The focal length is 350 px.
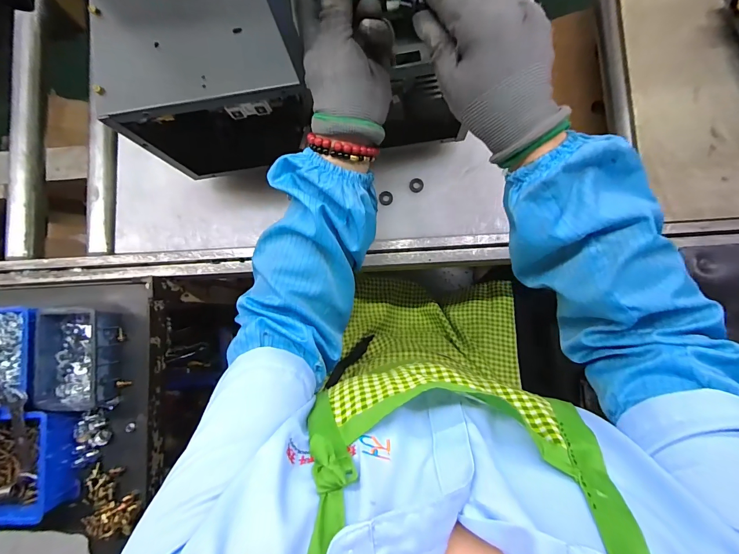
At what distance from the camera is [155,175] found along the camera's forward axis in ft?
1.893

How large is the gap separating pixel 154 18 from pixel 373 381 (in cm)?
51.4

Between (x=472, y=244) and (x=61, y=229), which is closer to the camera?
(x=472, y=244)

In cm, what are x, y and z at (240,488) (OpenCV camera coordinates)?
(-7.9, 13.1, 21.4)

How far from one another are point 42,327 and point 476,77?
665mm

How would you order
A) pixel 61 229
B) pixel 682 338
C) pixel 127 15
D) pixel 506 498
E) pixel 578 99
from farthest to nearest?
pixel 61 229
pixel 578 99
pixel 127 15
pixel 682 338
pixel 506 498

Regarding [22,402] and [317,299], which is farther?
[22,402]

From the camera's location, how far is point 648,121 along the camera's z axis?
0.530 metres

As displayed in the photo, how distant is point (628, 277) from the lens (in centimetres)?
27.0

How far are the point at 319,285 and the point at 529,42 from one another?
0.255 metres

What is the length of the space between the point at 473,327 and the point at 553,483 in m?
0.467

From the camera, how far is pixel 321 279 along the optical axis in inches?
13.51

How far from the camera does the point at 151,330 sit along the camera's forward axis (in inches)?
21.42

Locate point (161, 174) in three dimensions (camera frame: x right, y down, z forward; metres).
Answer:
(-0.343, -0.170, 0.574)

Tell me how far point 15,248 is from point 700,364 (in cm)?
94.7

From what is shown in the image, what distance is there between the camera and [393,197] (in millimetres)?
553

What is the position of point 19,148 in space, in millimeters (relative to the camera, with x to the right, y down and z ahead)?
(-628, -232, 624)

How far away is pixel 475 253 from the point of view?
1.748 ft

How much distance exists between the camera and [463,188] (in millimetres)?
538

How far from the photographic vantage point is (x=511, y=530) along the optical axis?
188 mm

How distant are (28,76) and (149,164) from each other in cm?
32.6

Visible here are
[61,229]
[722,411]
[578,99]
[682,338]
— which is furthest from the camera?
[61,229]

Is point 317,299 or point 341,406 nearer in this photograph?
point 341,406
